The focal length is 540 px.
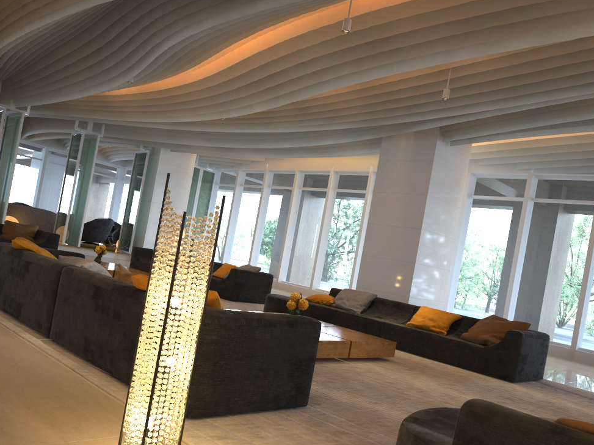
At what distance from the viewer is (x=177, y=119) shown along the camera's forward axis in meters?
12.4

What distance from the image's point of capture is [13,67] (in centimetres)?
1187

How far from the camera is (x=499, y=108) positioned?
7814 mm

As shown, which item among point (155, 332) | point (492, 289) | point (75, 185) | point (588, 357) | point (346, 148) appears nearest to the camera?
point (155, 332)

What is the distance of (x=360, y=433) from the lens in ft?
9.97

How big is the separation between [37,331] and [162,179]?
507 inches

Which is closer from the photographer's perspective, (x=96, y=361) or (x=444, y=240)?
(x=96, y=361)

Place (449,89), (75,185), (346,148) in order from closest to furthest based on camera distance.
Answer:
(449,89)
(346,148)
(75,185)

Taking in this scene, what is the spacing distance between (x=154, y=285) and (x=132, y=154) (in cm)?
1887

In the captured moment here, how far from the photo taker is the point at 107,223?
19218 mm

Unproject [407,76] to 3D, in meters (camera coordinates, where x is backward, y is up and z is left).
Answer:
(-8.23, 2.19, -1.66)

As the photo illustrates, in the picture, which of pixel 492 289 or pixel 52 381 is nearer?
pixel 52 381

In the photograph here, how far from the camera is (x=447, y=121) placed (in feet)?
28.7

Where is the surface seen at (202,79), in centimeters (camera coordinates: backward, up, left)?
(-1069, 275, 181)

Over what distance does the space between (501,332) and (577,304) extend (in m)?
4.60

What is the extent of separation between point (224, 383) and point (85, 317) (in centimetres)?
134

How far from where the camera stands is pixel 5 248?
5097 millimetres

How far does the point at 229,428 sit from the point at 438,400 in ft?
7.09

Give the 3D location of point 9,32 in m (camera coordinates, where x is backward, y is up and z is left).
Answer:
(-8.71, 2.91, 4.41)

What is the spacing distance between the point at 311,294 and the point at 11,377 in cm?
1178

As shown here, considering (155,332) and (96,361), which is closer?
(155,332)

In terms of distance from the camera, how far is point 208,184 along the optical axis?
18.5 m

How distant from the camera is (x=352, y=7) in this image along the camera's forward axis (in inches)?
263
